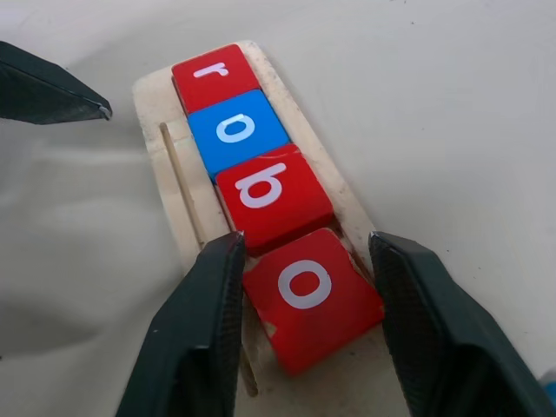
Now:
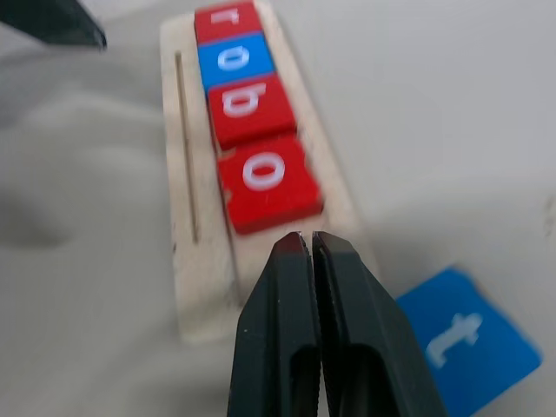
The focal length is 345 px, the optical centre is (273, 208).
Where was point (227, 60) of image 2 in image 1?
[228, 133]
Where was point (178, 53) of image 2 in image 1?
[163, 125]
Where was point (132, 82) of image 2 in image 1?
[114, 167]
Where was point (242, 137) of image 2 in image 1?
[274, 240]
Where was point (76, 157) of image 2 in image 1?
[66, 282]
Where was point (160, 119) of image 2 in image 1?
[159, 214]
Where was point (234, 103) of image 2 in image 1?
[251, 192]
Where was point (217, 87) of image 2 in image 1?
[225, 171]
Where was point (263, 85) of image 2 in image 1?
[282, 166]
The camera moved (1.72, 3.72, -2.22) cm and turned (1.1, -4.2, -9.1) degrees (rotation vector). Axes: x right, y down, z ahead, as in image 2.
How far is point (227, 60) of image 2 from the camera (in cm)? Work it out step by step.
In image 1: (228, 133)
Lens distortion: small
Without the rotation = (228, 133) rotated by (-1.1, 4.2, 9.1) degrees = (265, 136)
Shift in y = 136 - 60 = 76 px
Pixels from centre = 136 - 208 = -72 px
Depth = (focal length × move down - pixels from centre × move ahead) / shift = (345 × 3.72 - (-72) × (-2.22)) / 76 = (1283.4 - 159.84) / 76 = 1123.56 / 76 = 14.8 cm
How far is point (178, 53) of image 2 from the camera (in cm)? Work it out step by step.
In image 1: (163, 125)
Lens distortion: small
Without the rotation = (163, 125) rotated by (-1.1, 4.2, 9.1) degrees = (204, 119)
Shift in y = 119 - 53 = 66 px
Pixels from centre = 119 - 208 = -89 px
Depth = (focal length × move down - pixels from centre × move ahead) / shift = (345 × 3.72 - (-89) × (-2.22)) / 66 = (1283.4 - 197.58) / 66 = 1085.82 / 66 = 16.5 cm
